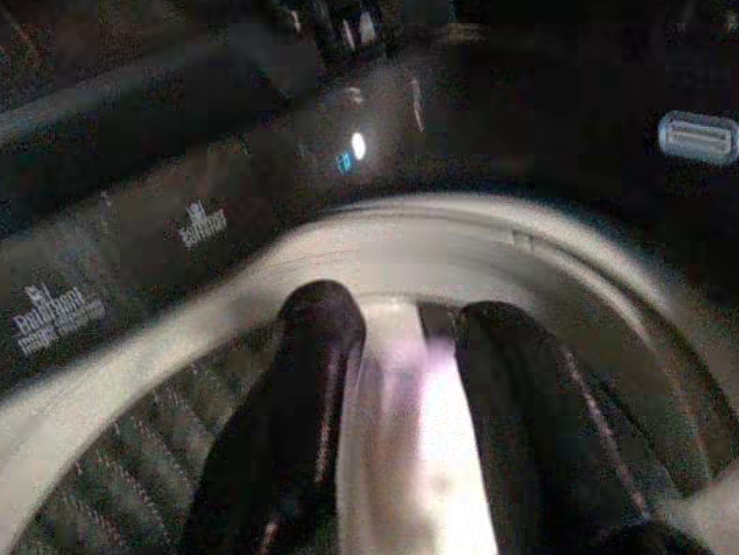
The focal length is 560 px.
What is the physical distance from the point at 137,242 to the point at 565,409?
0.313 meters

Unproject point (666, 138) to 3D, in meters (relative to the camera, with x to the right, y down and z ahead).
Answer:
(0.162, -0.076, 0.301)

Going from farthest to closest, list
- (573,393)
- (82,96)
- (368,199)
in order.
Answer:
(368,199), (82,96), (573,393)

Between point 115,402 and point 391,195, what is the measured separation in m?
0.230

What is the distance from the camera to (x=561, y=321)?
380mm

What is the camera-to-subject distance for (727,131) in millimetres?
270

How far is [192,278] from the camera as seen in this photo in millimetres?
354

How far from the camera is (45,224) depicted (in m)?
0.305

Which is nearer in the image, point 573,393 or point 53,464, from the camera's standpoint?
point 573,393

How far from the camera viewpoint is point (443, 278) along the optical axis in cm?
40.4

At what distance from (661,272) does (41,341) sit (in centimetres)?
37.3

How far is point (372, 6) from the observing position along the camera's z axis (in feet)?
1.204

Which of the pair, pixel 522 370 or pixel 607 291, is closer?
pixel 522 370

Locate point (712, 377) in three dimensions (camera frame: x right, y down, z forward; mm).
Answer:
(197, 57, 321)

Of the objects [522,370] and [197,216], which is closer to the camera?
[522,370]

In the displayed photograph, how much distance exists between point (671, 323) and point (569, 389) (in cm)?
31.1

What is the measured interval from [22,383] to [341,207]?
0.228 metres

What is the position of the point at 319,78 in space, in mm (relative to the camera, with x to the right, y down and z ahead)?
(-33, -133, 366)

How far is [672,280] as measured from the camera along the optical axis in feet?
1.096

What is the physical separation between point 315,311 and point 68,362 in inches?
11.99

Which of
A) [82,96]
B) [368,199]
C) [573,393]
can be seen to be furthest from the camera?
[368,199]

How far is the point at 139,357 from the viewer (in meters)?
0.350

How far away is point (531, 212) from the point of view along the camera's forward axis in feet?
1.288
